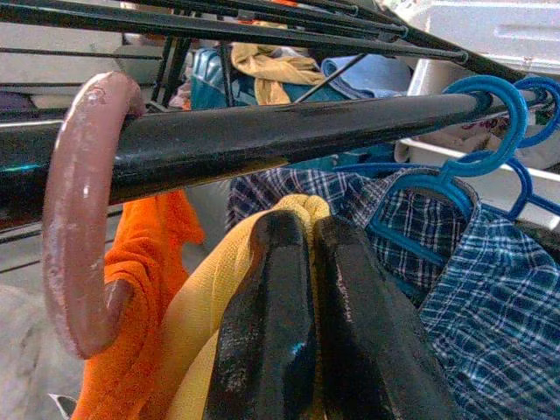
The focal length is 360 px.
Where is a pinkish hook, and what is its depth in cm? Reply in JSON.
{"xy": [88, 170], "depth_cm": 6.4}
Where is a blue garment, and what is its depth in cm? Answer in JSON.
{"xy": [378, 76], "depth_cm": 85.2}
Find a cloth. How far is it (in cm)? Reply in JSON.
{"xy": [491, 312], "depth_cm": 24.3}
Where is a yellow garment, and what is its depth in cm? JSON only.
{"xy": [195, 311], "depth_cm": 11.2}
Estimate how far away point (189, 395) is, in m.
0.10
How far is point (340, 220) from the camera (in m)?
0.10
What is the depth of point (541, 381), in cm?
22.8
